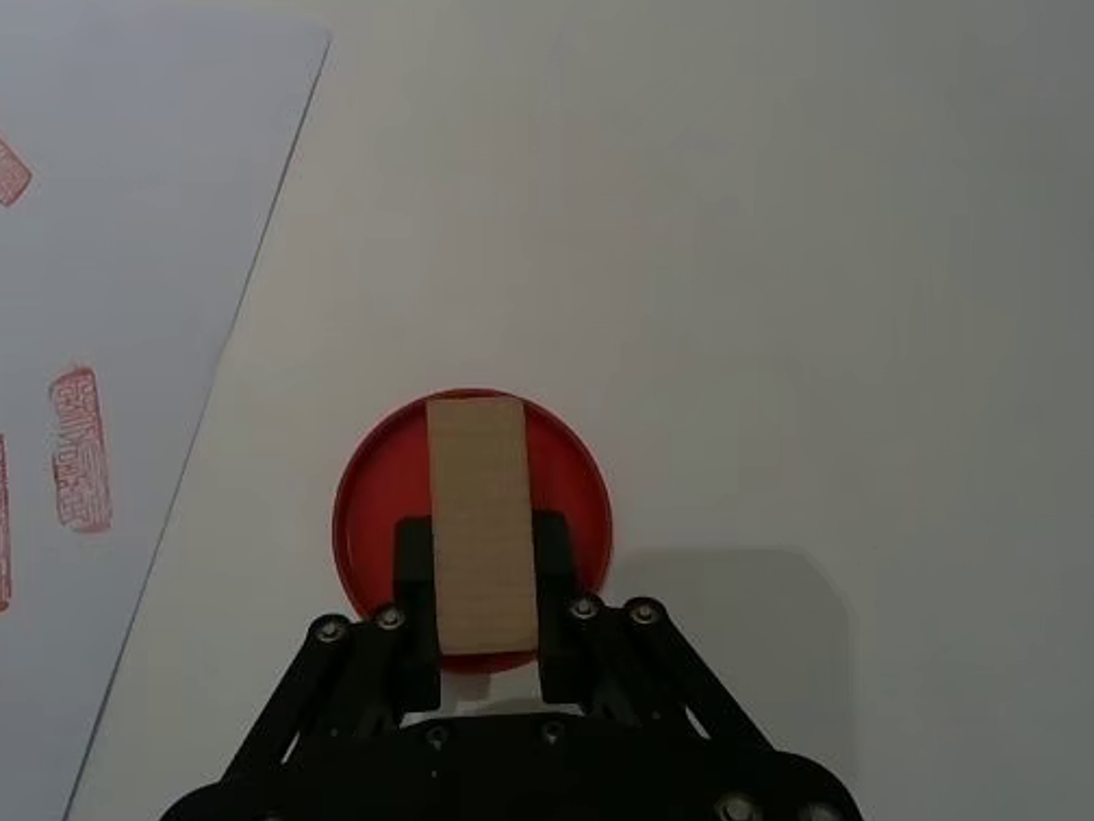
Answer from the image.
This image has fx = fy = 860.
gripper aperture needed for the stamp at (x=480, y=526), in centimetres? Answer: 2 centimetres
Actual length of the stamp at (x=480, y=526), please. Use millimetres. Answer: 45 millimetres
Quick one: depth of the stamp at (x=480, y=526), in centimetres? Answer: 16 centimetres
